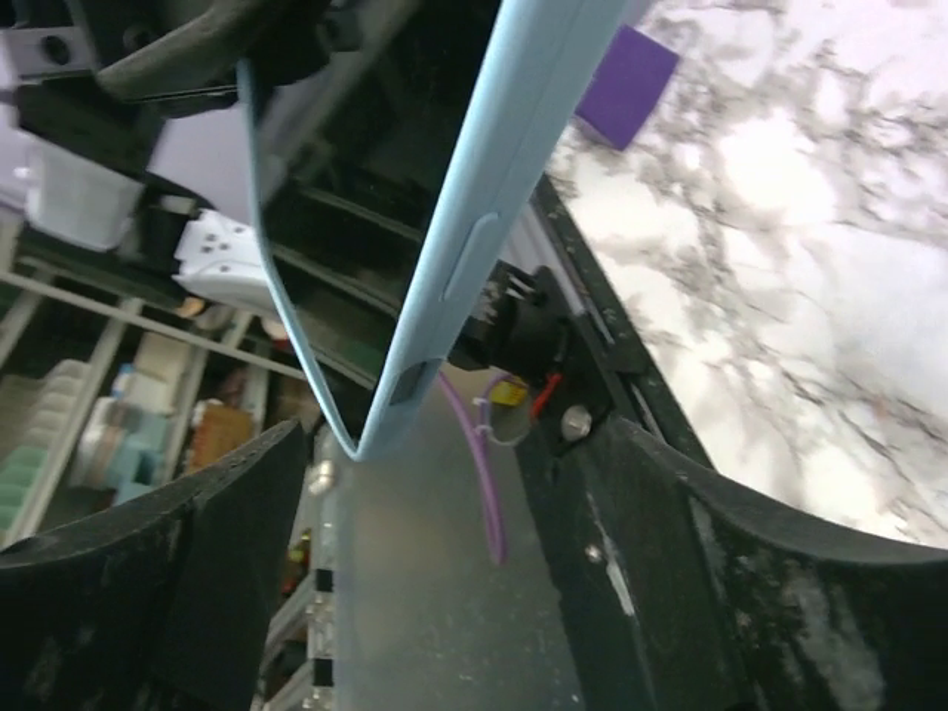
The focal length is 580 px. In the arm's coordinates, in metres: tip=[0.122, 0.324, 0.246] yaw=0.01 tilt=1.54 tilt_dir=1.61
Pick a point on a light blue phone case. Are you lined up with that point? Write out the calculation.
Light blue phone case: pixel (548, 45)
Spot straight below the gripper: (454, 435)
Gap right in the image: about 0.093 m
Gap up in the image: about -0.021 m, ignoring height (the point only appears above the landing spot because of the viewpoint)
Image right, in the arm's axes = (cos(yaw), sin(yaw)) = (cos(0.01), sin(0.01)) = (1.000, 0.010)
Image up, in the arm's axes = (-sin(yaw), cos(yaw)) = (-0.010, 1.000)
Move = gap right * image right + gap up * image up = 0.093 * (1.000, 0.010) + (-0.021) * (-0.010, 1.000) = (0.093, -0.020) m
Goal = tip + move = (0.122, 0.324) + (0.093, -0.020) = (0.215, 0.304) m
Length of the move = sqrt(0.093^2 + (-0.020)^2) = 0.095 m
Lined up (within 0.02 m)? 0.095 >= 0.02, so no
